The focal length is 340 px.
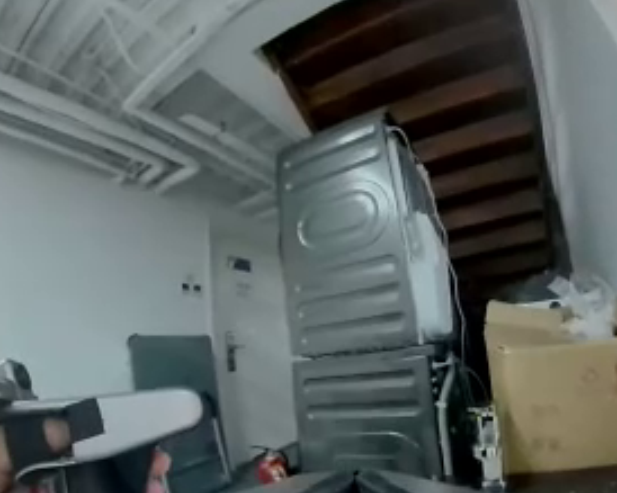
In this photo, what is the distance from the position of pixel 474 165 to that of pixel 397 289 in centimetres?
144.3

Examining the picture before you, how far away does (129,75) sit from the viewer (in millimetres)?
1870

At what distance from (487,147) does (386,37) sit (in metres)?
0.852

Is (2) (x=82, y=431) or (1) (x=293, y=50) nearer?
(2) (x=82, y=431)

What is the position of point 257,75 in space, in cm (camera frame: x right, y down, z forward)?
(-28.8, -92.0, 179.4)

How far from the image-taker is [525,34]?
136.5cm

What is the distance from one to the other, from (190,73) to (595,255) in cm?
236.2

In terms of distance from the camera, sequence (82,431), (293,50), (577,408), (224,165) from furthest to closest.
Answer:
(224,165)
(293,50)
(577,408)
(82,431)

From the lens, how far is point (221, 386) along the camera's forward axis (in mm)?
2522

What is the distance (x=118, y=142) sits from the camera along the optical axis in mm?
2085

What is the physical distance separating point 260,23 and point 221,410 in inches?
93.47

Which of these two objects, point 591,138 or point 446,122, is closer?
point 591,138

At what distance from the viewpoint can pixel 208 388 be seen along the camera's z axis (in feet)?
7.201

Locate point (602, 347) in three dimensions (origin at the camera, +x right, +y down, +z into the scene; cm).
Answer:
(53.1, 17.1, 45.7)

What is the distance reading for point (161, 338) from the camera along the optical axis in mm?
2059

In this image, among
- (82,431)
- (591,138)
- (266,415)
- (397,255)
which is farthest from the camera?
(266,415)

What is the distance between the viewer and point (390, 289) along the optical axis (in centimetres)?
101.3

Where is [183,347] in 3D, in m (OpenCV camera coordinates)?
(-0.843, 0.648, 2.173)

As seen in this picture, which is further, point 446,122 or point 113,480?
point 446,122

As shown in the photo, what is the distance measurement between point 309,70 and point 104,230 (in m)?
1.627

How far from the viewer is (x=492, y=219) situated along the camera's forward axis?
2110mm

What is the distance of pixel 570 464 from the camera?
0.448m

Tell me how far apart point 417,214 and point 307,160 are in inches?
18.08
